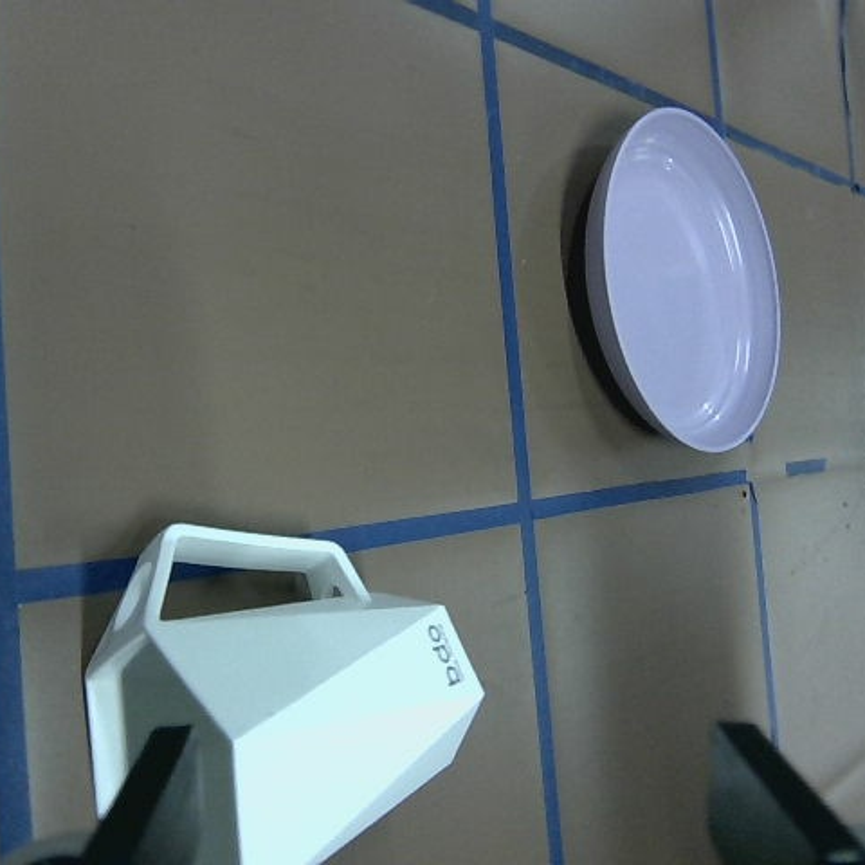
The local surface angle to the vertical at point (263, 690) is 38 degrees.
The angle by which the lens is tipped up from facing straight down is 45 degrees.
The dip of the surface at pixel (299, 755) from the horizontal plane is 8 degrees.
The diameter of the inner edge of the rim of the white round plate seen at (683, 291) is 19.4 cm.
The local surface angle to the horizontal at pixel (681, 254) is 0 degrees.
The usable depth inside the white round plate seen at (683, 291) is 2.3 cm.
